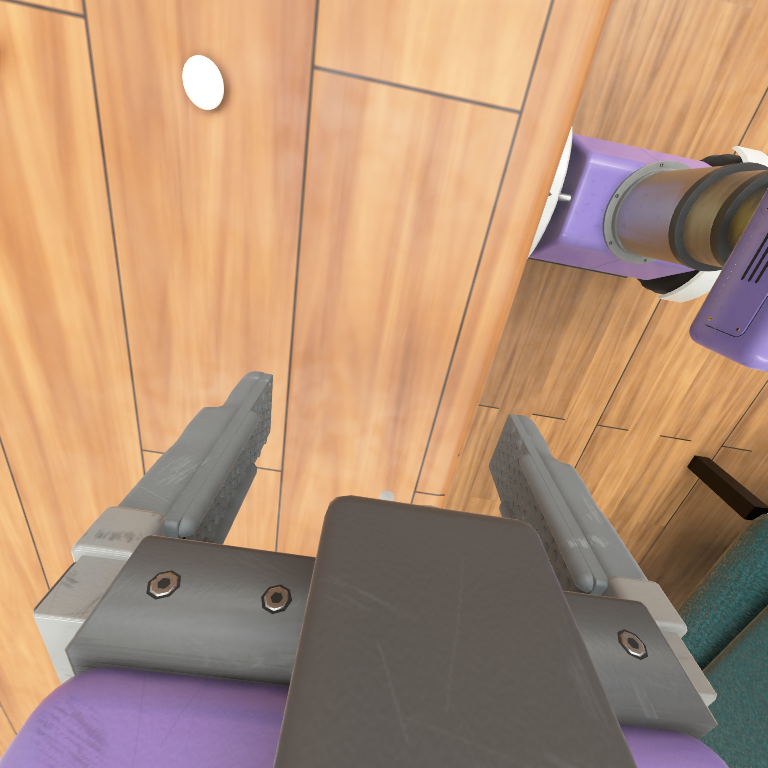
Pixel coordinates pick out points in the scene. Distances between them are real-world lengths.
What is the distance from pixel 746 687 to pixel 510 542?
1769 millimetres

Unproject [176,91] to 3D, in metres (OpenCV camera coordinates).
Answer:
(-0.137, -0.193, 0.250)

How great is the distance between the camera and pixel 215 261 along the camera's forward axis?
298 mm

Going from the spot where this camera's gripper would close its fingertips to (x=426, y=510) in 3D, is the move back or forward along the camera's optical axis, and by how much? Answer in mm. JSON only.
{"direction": "back", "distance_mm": 103}

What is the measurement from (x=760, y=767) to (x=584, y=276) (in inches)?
59.00

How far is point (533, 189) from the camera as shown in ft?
0.891

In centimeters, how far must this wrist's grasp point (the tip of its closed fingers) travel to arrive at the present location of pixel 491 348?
19.8

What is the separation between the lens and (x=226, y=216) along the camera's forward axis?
11.15 inches

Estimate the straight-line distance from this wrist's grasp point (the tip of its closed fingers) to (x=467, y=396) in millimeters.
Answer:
204

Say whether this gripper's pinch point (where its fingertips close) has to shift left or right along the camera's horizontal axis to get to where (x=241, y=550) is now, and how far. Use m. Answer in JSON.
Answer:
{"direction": "left", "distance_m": 0.027}

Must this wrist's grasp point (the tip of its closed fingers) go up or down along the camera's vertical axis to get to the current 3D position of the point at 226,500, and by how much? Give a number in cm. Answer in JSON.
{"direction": "down", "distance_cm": 1.8}

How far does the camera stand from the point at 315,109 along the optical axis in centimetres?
25.3

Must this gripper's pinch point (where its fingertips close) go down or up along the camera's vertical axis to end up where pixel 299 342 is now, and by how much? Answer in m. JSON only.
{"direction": "up", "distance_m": 0.052}

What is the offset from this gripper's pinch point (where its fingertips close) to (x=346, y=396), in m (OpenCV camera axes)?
(-0.036, -0.004, 0.192)

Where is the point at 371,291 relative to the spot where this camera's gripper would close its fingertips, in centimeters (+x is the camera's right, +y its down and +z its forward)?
(-1.1, -9.1, 14.8)

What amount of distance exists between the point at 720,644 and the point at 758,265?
5.174ft

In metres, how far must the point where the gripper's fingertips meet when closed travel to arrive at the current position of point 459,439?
0.226

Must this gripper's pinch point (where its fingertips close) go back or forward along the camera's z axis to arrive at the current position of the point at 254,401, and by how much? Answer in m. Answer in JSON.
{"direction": "back", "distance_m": 0.029}

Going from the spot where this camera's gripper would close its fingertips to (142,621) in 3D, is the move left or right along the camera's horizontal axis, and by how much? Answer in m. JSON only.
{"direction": "left", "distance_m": 0.036}

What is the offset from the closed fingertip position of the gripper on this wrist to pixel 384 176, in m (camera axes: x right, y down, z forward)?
(-0.001, -0.164, 0.112)
